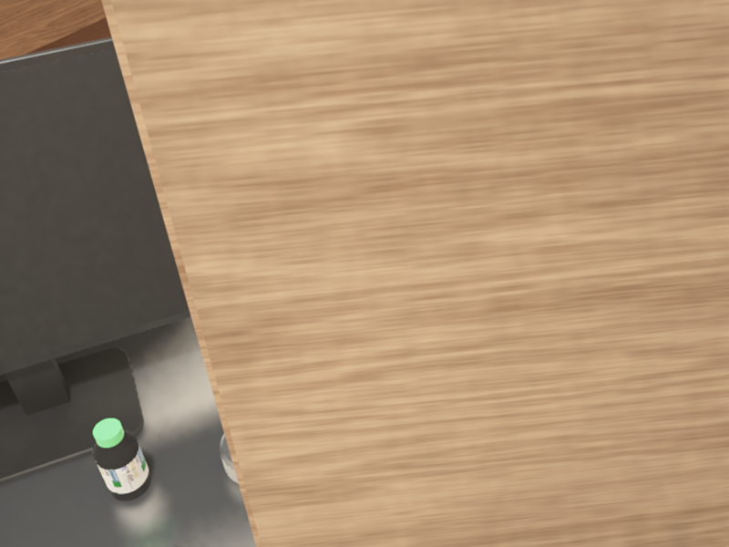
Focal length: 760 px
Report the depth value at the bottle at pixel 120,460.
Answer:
About 83.2 centimeters.
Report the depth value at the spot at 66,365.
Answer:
About 103.6 centimeters.
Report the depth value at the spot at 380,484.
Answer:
About 34.5 centimeters.
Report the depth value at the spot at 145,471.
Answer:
About 87.4 centimeters.
